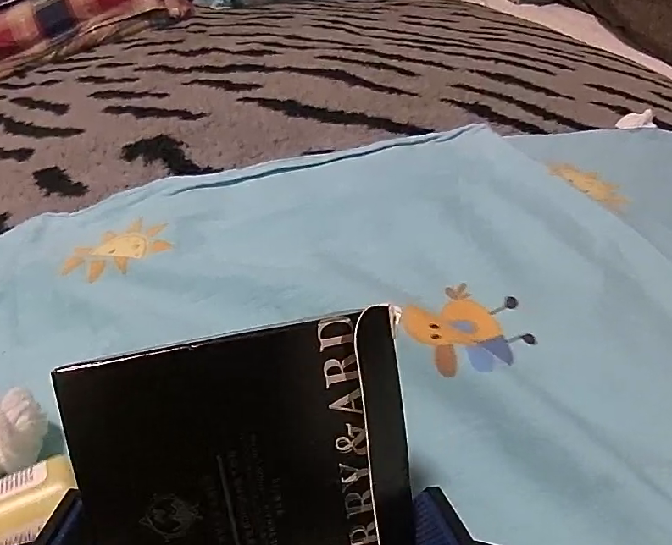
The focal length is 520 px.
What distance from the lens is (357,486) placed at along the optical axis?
0.102 meters

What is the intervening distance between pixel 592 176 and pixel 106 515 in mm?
333

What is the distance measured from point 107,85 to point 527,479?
737mm

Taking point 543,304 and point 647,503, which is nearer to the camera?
point 647,503

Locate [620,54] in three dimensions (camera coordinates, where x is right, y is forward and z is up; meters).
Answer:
(0.521, 0.786, 0.410)

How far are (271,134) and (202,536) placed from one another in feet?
1.105

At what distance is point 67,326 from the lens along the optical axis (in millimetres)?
213

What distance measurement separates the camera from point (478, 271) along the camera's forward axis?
0.227 metres

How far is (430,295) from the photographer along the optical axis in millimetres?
212

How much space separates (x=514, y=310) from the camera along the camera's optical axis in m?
0.205

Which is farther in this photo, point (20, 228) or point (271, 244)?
point (20, 228)

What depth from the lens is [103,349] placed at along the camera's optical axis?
0.652 feet

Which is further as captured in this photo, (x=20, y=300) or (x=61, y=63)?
(x=61, y=63)

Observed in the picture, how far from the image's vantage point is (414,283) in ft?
0.722

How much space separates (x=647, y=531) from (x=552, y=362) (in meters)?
0.073

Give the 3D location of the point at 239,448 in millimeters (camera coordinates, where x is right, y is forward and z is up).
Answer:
(-19, 100, -35)

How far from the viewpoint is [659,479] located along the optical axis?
0.133 metres
